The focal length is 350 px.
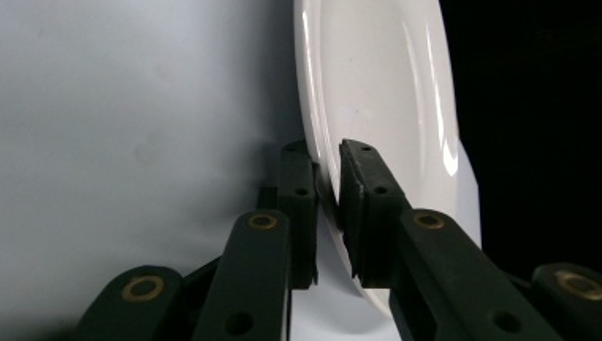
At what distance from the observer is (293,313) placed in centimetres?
10.8

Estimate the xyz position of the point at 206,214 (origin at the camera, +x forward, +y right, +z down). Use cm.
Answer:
(8.7, -2.4, 1.1)

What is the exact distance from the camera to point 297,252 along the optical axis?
0.083 meters

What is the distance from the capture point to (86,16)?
6.7 cm

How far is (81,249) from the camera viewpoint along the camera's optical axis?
0.063 m

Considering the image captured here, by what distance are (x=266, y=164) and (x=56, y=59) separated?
0.054 m

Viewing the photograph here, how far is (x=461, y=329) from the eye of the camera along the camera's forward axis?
4.9cm

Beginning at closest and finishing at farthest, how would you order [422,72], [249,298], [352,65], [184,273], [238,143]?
1. [249,298]
2. [184,273]
3. [238,143]
4. [352,65]
5. [422,72]

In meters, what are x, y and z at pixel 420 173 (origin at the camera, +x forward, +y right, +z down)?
(0.217, 0.076, 0.002)

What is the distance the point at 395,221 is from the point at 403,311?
20 millimetres

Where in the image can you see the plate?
(377, 81)

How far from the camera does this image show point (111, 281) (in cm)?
6.0

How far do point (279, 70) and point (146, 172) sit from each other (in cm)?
5.2

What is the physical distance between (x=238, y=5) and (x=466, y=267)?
93 mm

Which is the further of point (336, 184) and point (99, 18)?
point (336, 184)

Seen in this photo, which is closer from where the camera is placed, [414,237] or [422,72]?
[414,237]

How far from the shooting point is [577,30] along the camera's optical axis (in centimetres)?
96.1

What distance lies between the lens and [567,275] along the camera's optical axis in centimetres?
6.2
